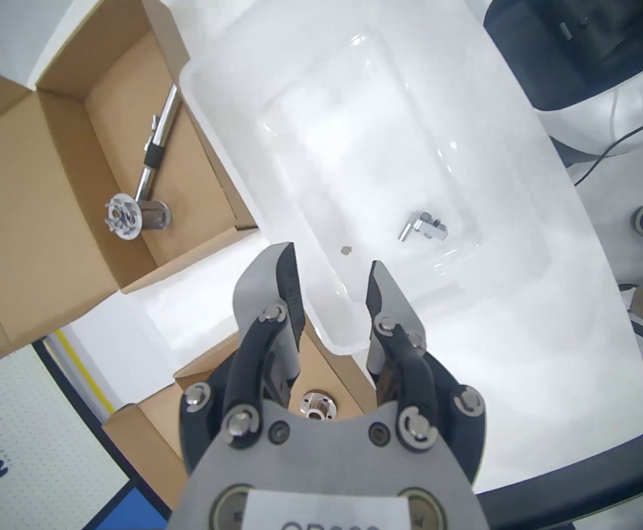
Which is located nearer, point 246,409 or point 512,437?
point 246,409

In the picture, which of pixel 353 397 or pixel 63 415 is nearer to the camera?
pixel 353 397

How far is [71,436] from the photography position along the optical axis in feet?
4.18

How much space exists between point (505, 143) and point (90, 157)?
535 millimetres

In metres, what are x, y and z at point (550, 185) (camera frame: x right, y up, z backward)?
(0.233, 0.082, -0.226)

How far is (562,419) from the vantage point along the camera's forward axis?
27.5cm

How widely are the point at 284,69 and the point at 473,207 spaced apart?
0.26 m

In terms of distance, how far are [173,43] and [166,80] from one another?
1.76 inches

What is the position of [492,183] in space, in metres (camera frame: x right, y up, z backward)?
(0.180, 0.086, -0.242)

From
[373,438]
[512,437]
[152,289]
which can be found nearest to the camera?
[373,438]

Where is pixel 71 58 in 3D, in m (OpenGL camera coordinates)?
(-0.338, 0.285, -0.284)

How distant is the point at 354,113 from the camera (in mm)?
258

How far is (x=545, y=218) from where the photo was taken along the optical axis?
0.23 metres

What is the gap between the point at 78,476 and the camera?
3.960ft

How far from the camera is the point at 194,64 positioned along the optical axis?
8.70 inches

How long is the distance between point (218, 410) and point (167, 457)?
0.52m

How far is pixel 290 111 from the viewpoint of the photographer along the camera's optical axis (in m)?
0.27

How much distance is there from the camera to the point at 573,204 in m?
0.22

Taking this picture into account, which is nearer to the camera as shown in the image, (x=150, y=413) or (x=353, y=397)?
(x=353, y=397)

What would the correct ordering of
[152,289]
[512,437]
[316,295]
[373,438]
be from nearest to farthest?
[373,438] < [316,295] < [512,437] < [152,289]

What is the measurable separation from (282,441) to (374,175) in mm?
265

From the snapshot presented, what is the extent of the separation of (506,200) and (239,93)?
1.051 feet

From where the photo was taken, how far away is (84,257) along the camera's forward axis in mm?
303
